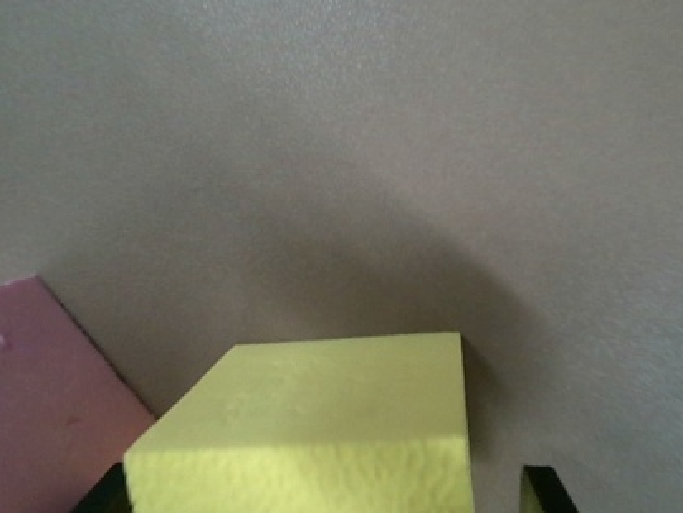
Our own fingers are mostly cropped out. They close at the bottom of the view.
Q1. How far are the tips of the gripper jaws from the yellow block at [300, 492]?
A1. I estimate 5.9 centimeters.

